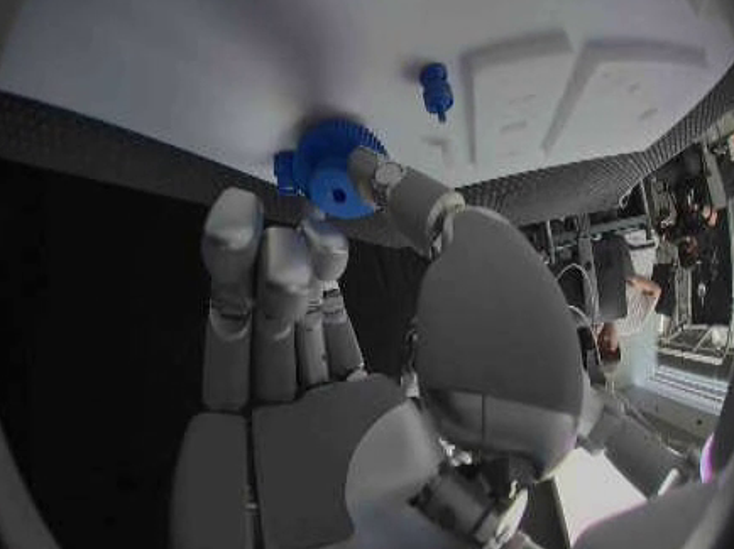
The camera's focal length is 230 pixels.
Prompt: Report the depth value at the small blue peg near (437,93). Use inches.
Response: 3.5 inches

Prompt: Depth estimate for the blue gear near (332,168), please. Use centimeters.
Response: 11.7 centimeters

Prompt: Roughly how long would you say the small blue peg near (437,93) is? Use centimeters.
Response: 2.4 centimeters

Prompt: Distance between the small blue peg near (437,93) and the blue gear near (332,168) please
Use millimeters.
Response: 60 millimeters

